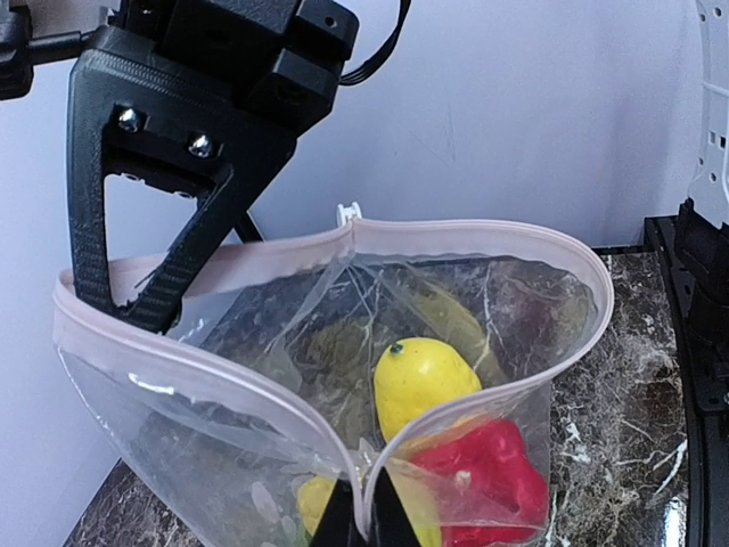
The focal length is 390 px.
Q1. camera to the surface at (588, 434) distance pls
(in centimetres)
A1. 28.5 centimetres

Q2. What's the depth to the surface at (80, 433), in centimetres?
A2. 47.1 centimetres

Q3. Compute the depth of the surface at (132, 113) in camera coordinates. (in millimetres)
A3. 82 millimetres

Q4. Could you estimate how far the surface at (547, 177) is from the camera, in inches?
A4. 19.3 inches

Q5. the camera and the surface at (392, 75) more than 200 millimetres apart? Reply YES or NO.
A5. YES

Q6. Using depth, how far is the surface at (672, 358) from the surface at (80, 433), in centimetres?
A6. 78.2 centimetres

